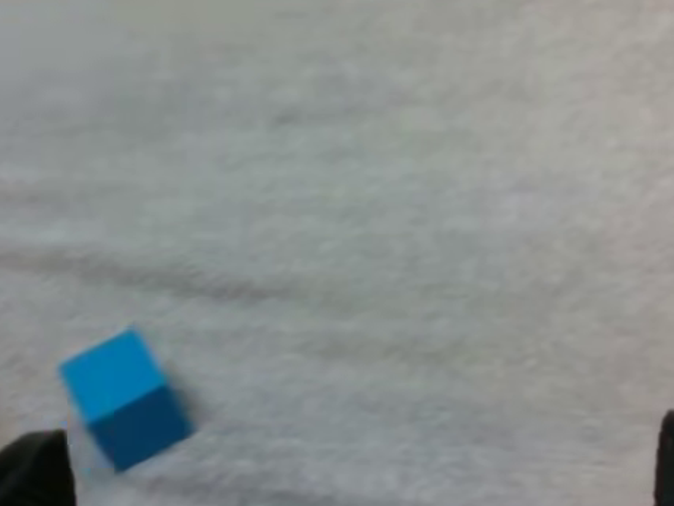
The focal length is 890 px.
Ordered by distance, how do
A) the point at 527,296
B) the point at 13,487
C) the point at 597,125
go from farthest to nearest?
the point at 597,125 → the point at 527,296 → the point at 13,487

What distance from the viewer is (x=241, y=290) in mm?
458

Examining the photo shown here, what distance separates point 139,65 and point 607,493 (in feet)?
1.380

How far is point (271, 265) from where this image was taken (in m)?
0.468

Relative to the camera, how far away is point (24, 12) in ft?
2.242

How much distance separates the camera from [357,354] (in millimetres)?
419

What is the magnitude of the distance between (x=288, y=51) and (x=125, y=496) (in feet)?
1.091

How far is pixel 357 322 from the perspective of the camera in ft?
1.420

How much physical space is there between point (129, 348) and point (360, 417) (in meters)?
0.108

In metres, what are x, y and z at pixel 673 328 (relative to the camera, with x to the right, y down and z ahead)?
(0.151, 0.034, 0.407)

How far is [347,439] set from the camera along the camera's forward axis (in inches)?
15.20

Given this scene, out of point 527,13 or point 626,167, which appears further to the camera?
point 527,13

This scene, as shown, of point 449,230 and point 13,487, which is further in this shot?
point 449,230

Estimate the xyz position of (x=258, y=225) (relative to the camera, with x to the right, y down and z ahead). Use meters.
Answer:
(-0.043, -0.015, 0.489)

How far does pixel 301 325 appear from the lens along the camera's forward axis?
1.431ft

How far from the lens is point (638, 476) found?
14.09 inches

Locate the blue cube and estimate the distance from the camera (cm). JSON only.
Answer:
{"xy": [127, 398], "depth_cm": 37.5}

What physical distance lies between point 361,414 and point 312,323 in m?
0.060
